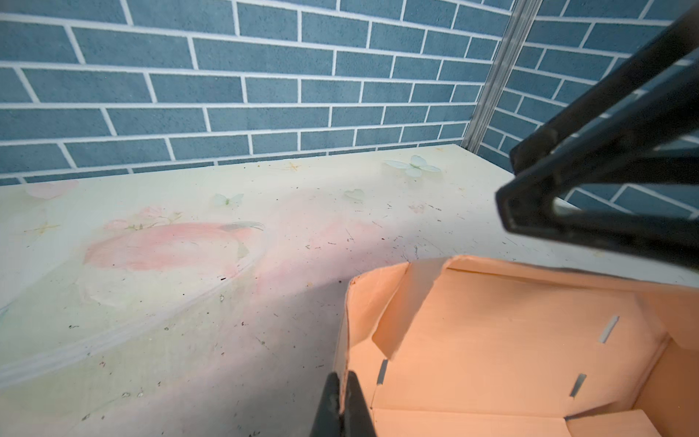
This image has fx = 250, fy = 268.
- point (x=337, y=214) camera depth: 36.3 cm
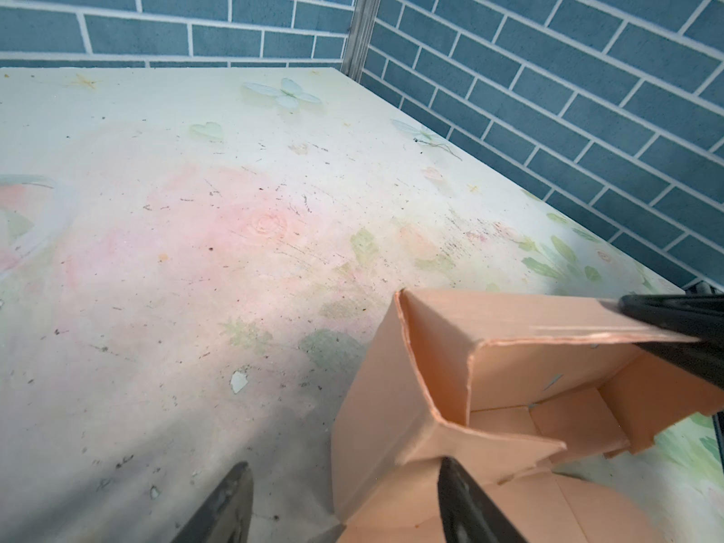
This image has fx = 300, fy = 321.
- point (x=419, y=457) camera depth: 9.0 cm
